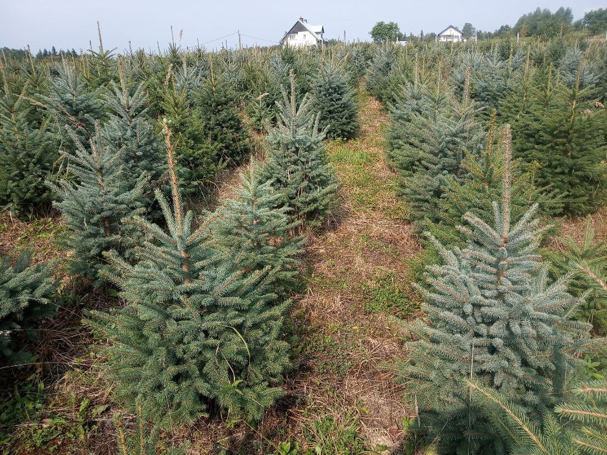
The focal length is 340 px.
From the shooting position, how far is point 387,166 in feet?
26.8

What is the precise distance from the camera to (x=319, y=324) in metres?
4.30

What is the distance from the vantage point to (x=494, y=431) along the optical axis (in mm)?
2234

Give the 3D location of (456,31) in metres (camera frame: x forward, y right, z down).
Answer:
(72.81, 32.75, -42.02)

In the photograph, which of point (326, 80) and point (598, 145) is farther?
point (326, 80)

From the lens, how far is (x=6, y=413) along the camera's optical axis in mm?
3062

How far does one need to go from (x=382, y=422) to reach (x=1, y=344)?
362 centimetres

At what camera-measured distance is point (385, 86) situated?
43.5 ft

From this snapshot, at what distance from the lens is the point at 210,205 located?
6551mm

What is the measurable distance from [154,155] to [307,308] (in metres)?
3.32

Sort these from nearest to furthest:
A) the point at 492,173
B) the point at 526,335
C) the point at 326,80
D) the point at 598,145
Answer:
the point at 526,335 → the point at 492,173 → the point at 598,145 → the point at 326,80

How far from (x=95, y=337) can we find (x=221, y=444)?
1.83m

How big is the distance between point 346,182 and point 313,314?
379 cm

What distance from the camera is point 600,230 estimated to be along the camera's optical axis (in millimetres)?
6188

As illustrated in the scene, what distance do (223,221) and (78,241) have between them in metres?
1.76

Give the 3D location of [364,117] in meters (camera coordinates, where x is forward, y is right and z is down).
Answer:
(12.06, 2.17, -3.91)

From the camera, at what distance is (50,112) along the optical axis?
6.20m

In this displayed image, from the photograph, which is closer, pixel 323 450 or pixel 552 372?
pixel 552 372

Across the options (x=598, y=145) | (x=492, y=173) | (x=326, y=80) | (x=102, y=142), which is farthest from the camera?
(x=326, y=80)

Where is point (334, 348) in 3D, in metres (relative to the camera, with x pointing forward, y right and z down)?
(4.00, 0.37, 1.43)

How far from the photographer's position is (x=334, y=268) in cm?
522

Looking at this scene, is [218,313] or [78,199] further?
[78,199]

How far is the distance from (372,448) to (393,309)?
1.80 meters
